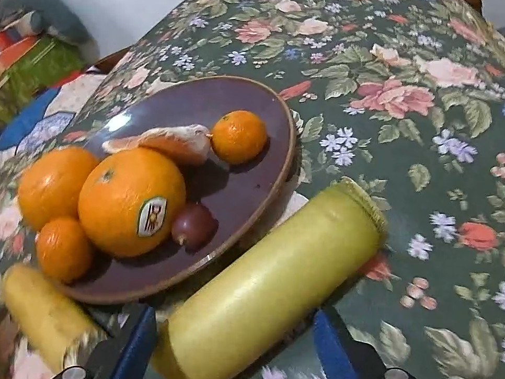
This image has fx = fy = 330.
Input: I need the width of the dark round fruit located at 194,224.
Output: approximately 2.1 cm
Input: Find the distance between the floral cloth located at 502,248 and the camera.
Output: approximately 11.9 cm
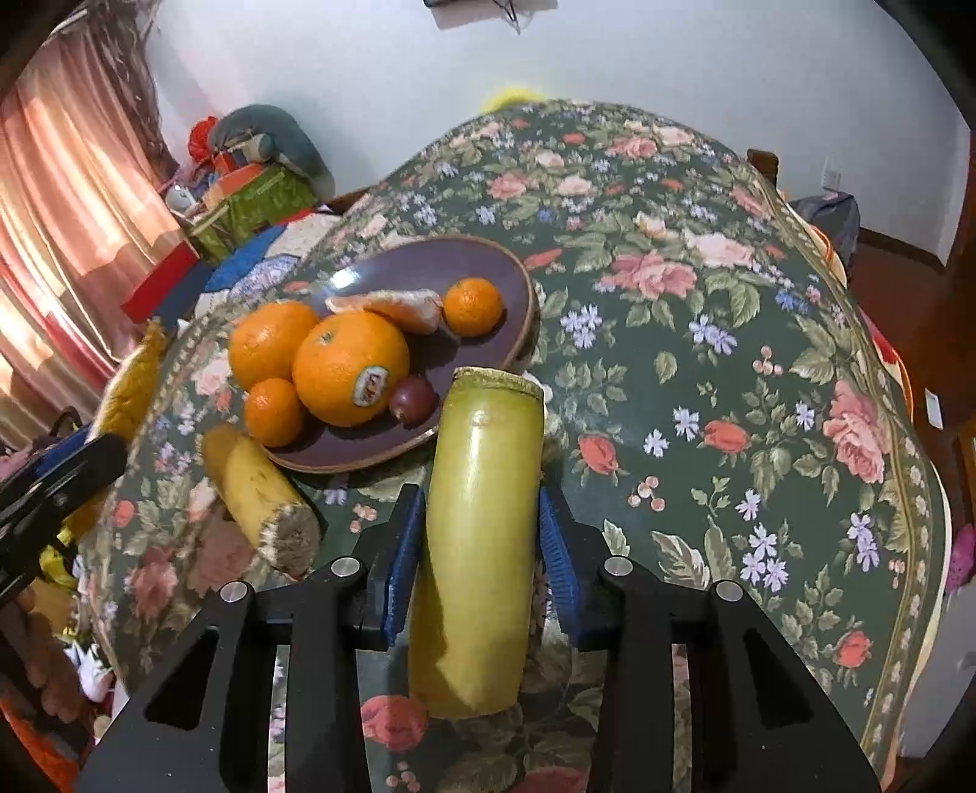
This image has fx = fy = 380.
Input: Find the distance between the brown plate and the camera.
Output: approximately 25.6 cm
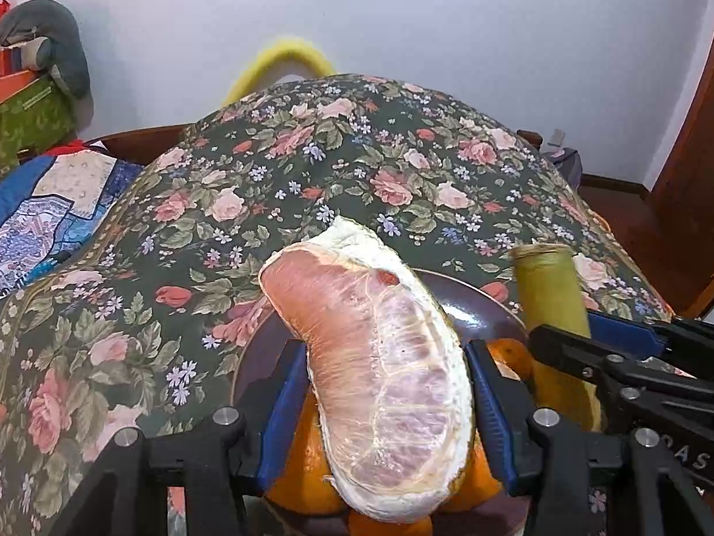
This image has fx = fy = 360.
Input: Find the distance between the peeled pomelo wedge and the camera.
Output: approximately 10.0 cm
